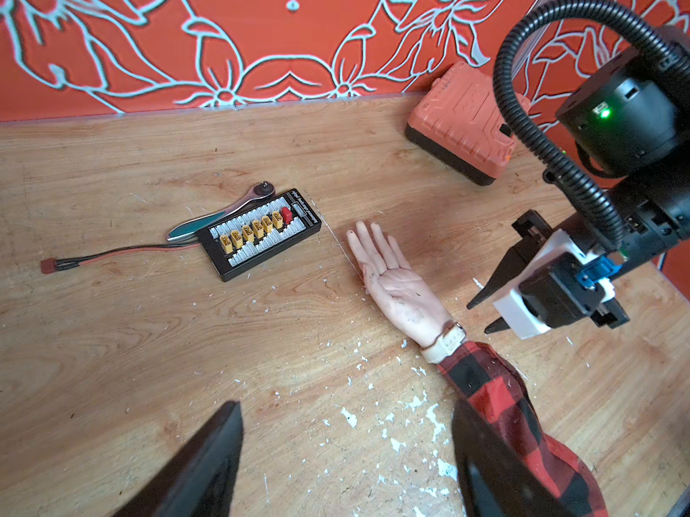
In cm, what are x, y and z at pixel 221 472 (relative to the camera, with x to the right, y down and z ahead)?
(-3.6, 5.8, 8.6)

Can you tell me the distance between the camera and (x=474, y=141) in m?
0.501

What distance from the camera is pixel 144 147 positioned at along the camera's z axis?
0.413m

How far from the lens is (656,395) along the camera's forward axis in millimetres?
397

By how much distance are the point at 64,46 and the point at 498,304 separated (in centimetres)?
57.8

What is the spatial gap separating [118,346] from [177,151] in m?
0.266

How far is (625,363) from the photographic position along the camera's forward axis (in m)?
0.413

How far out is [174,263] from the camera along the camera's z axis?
0.342 metres

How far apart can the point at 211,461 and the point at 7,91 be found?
568 mm

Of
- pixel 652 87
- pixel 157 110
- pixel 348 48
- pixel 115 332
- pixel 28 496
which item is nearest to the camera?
pixel 652 87

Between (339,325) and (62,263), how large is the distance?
31.0 cm

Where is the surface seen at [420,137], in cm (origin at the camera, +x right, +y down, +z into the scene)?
(14.1, -21.3, 53.7)

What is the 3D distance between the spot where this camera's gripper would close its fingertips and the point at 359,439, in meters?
0.236

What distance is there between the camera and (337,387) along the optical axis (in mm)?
316

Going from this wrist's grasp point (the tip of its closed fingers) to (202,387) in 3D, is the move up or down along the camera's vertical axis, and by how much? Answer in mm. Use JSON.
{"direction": "down", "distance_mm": 72}

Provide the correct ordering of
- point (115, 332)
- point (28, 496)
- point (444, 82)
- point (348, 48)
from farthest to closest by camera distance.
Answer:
point (444, 82), point (348, 48), point (115, 332), point (28, 496)

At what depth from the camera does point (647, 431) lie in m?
0.369

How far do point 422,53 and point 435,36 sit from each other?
37 mm

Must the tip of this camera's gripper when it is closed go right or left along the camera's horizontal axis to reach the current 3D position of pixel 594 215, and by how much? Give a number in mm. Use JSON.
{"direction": "right", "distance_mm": 137}

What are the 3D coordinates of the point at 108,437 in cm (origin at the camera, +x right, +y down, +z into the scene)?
(-20.6, 14.6, 25.7)

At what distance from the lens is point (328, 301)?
0.361 metres

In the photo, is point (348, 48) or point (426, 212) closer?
point (426, 212)

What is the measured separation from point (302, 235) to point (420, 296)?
0.168 meters

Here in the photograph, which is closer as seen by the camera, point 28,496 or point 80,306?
point 28,496

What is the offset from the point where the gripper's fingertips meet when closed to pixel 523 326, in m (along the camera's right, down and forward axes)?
(0.123, -0.004, 0.104)

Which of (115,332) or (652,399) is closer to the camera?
(115,332)

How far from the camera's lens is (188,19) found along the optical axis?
1.319ft
